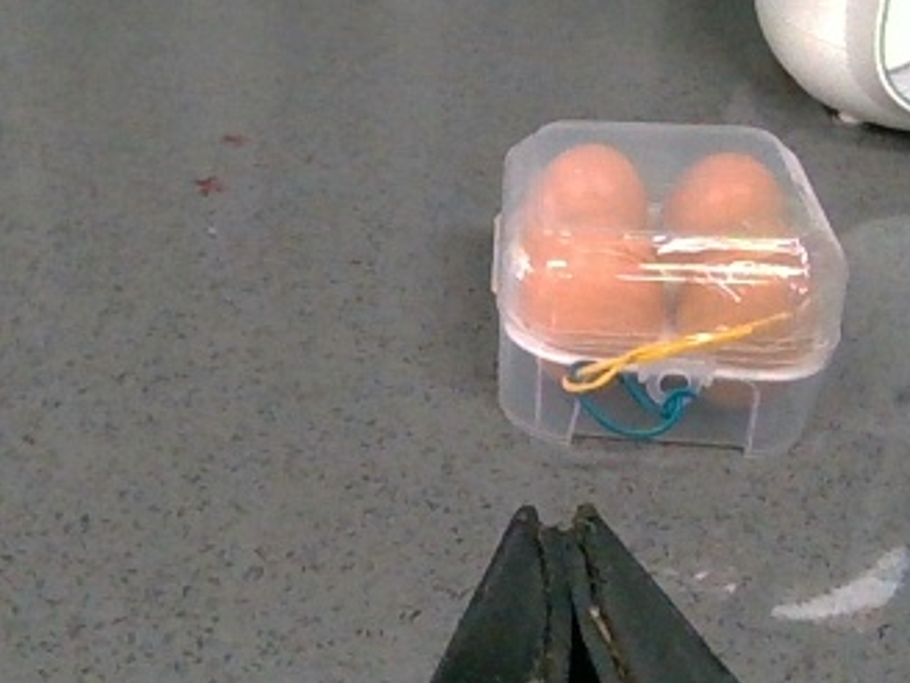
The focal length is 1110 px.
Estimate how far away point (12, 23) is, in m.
0.62
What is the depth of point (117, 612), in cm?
26.5
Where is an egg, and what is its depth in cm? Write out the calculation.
Pixel: (592, 187)
Endpoints: (534, 186), (645, 186)
Size in pixels = 645 − 534 = 111 px
Actual size ≈ 3.6 cm
Depth = focal length × actual size ÷ size in pixels = 1110 × 3.6 ÷ 111 = 36.0 cm
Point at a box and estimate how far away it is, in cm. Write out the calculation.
Pixel: (672, 270)
Endpoints: (495, 274), (841, 294)
Size in pixels = √((841 − 495)² + (294 − 274)²) = 347 px
Actual size ≈ 9.7 cm
Depth = focal length × actual size ÷ size in pixels = 1110 × 9.7 ÷ 347 = 31.0 cm
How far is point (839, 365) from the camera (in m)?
0.37
